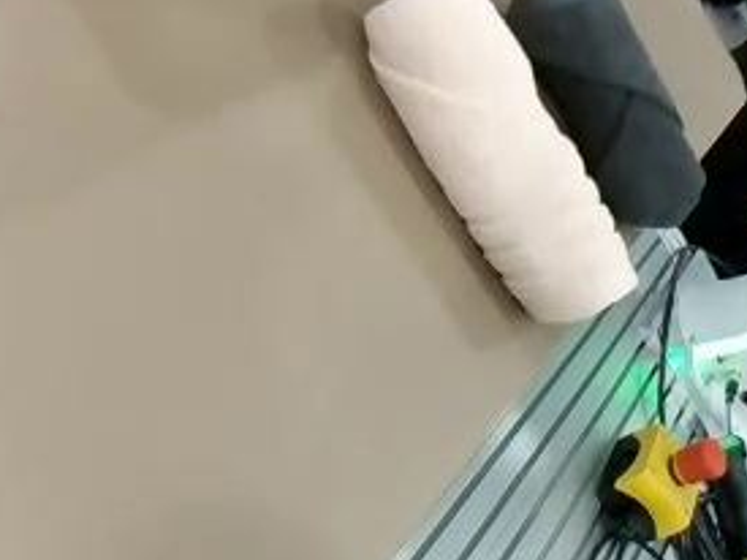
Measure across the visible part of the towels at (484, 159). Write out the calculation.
Real size ≈ 7.5 cm
Endpoints: (439, 186), (554, 120)
Apparent size = sqrt((554 - 439)^2 + (186 - 120)^2) = 133 px
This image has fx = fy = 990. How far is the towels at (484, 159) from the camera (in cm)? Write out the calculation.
Depth = focal length * real size / apparent size = 990 * 7.5 / 133 = 55.8 cm
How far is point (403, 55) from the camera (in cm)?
51.3
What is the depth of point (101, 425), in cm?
35.1
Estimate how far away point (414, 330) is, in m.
0.509
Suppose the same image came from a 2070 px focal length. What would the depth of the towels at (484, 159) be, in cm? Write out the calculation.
Depth = focal length * real size / apparent size = 2070 * 7.5 / 133 = 116.7 cm
